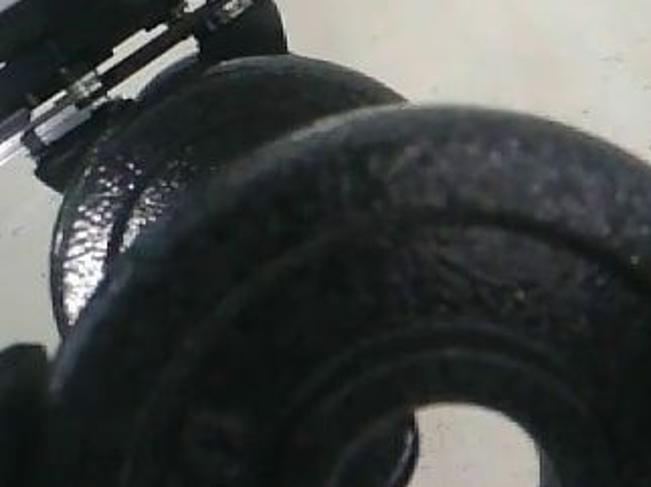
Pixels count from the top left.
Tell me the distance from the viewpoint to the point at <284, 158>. Approximately 103 millimeters.
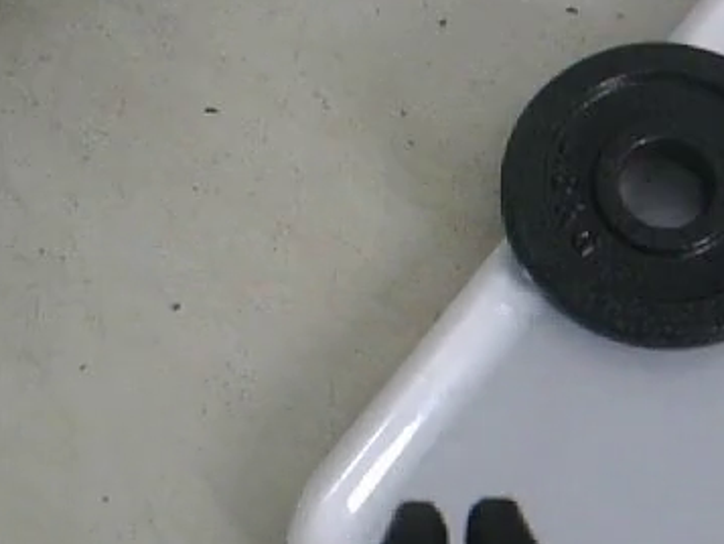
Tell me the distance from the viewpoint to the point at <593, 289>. Approximately 266 millimeters.
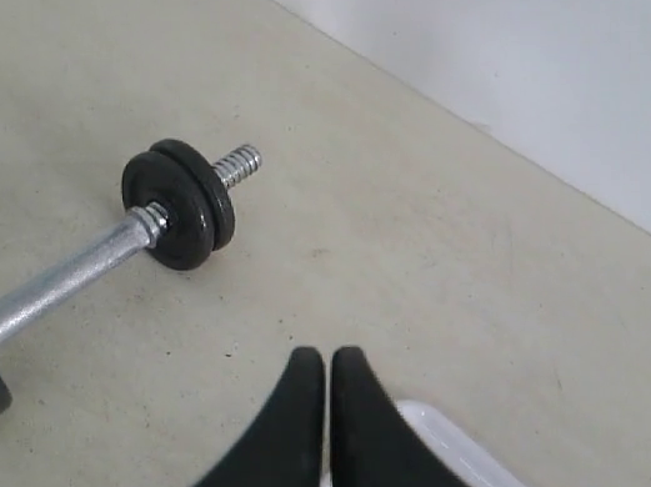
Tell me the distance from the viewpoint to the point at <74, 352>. Approximately 435 millimeters.
